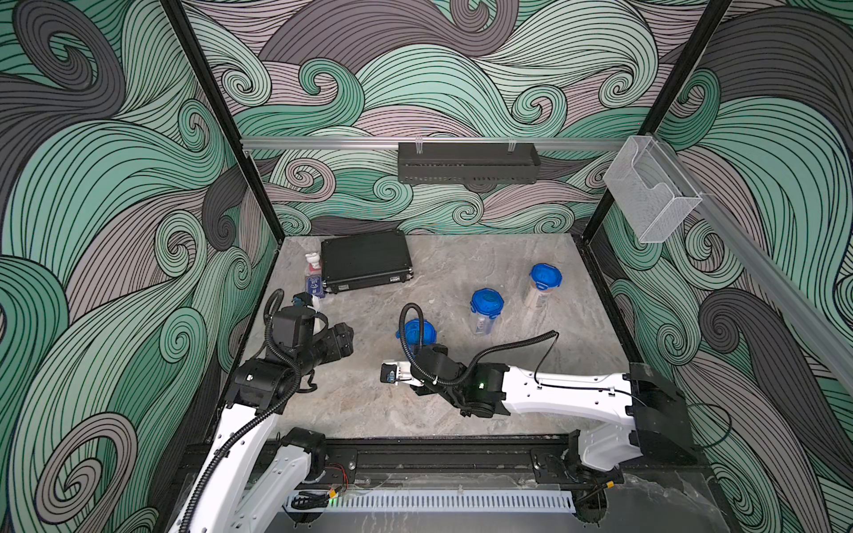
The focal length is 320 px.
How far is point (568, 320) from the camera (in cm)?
100.5
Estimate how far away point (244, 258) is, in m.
1.037
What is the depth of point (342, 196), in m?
1.154
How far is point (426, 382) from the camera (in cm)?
55.1
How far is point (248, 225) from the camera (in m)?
1.056
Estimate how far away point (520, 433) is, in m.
0.809
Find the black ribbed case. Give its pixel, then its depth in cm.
(384, 258), 106.6 cm
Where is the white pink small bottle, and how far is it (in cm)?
(312, 272), 112.4 cm
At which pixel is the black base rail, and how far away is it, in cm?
(515, 459), 77.5 cm
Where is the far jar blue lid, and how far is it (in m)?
(546, 276), 0.936 m
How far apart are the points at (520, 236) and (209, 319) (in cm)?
105.9
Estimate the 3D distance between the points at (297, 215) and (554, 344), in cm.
100.9
